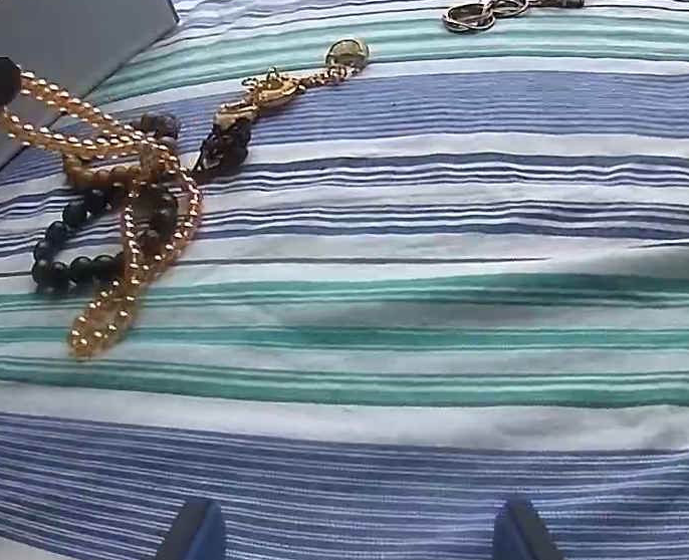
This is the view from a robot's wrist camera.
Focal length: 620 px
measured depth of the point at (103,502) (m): 0.193
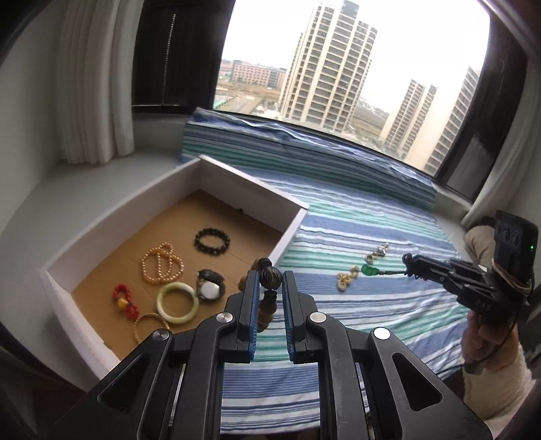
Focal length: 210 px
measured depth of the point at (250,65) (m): 0.634
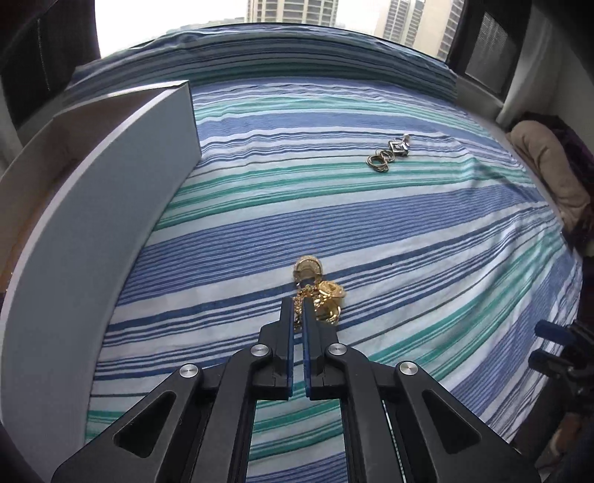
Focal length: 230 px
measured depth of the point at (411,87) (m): 0.523
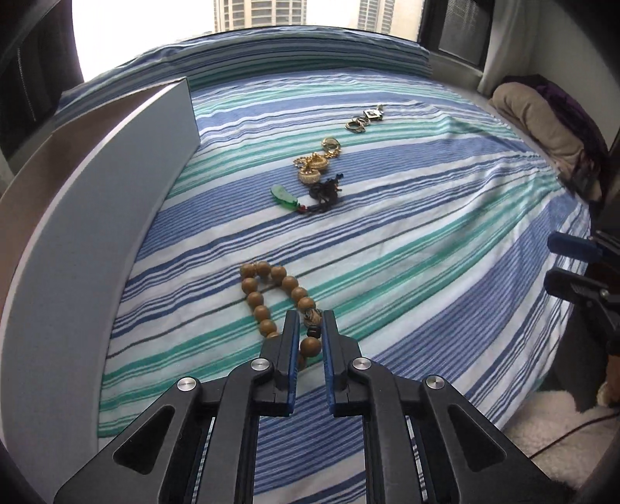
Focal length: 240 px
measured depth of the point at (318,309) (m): 0.158
